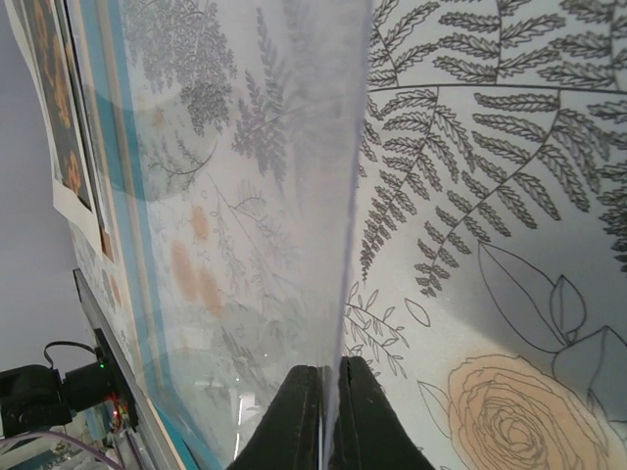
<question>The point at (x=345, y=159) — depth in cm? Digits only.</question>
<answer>11.7</answer>
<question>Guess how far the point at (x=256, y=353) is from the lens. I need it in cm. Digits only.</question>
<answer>20.0</answer>
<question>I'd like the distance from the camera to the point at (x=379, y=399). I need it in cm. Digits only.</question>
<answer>7.0</answer>
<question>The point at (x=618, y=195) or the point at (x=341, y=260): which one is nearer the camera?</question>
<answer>point at (x=618, y=195)</answer>
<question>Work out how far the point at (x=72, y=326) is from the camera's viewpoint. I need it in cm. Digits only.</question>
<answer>90.4</answer>
